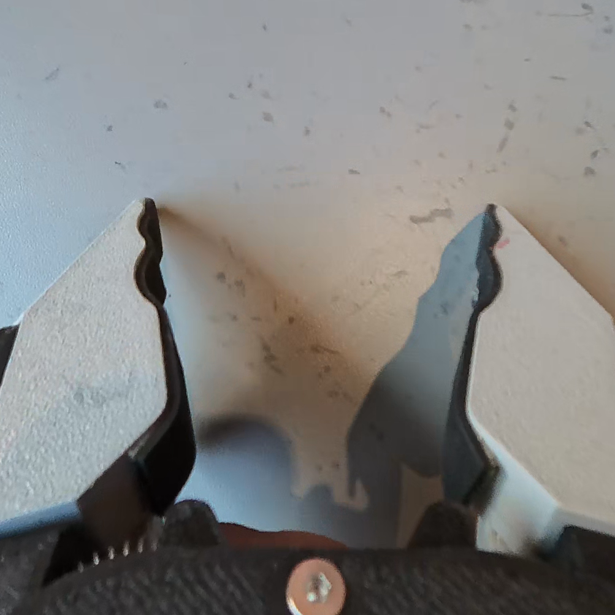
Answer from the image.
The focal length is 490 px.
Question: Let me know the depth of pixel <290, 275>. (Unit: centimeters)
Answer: Estimated at 14.6 centimeters.

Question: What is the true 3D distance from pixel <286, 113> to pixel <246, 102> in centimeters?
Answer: Just about 1.4 centimeters.

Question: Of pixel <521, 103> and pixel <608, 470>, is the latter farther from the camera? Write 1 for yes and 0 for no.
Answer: 0

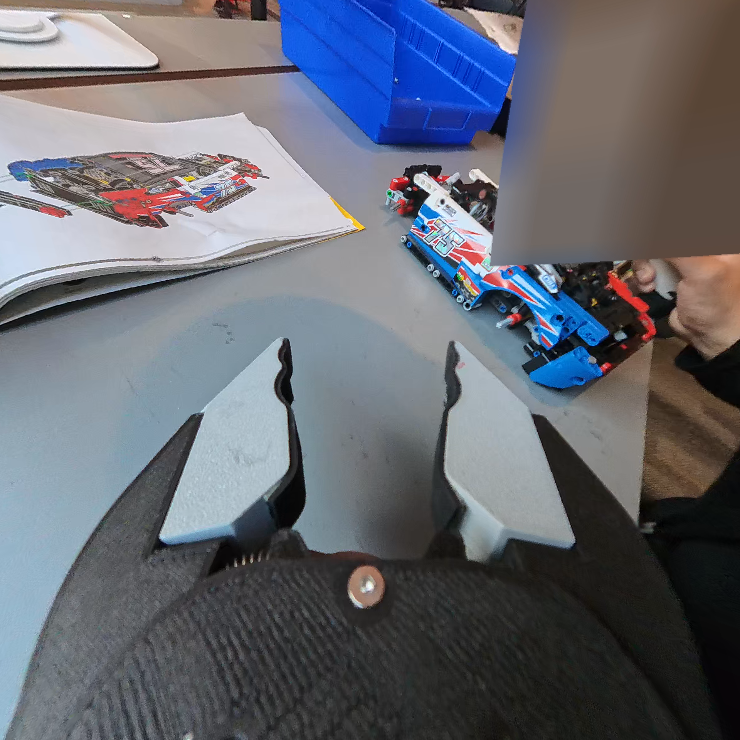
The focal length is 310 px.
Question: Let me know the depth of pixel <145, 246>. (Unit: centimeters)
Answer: Estimated at 18.9 centimeters.

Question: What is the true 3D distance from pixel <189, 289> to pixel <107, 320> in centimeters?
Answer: Just about 4.7 centimeters.

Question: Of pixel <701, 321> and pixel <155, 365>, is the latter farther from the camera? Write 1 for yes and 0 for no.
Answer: 0

